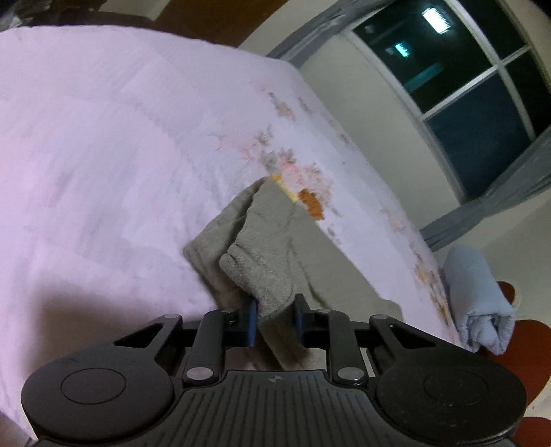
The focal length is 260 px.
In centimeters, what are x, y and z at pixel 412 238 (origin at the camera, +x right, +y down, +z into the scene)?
(58.1, -0.2, 99.1)

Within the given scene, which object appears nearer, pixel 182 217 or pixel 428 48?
pixel 182 217

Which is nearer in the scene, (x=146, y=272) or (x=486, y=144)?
(x=146, y=272)

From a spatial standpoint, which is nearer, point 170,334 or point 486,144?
point 170,334

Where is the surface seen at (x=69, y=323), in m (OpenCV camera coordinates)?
(-0.102, 0.041, 0.091)

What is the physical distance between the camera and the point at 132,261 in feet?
0.454

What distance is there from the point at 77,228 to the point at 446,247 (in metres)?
2.166

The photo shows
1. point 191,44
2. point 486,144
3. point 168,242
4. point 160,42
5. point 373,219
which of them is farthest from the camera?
point 486,144

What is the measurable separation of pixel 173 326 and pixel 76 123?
17.2 centimetres

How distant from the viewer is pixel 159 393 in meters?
0.050

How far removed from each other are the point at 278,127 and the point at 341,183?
19.9 centimetres

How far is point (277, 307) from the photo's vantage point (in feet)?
0.438

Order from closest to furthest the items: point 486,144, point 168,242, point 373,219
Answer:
1. point 168,242
2. point 373,219
3. point 486,144

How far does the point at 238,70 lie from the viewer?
46.4 centimetres

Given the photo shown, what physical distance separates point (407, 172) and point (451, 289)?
87.9 cm

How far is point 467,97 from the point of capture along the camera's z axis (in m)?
1.241

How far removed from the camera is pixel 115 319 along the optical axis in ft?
0.367

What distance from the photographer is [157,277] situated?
5.79 inches

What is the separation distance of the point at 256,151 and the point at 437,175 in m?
1.743

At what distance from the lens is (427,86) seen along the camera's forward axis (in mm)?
1311

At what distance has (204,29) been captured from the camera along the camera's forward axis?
1341 mm

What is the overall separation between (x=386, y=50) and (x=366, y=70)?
0.800 feet

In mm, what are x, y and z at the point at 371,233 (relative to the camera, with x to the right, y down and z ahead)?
(205, -13, 532)
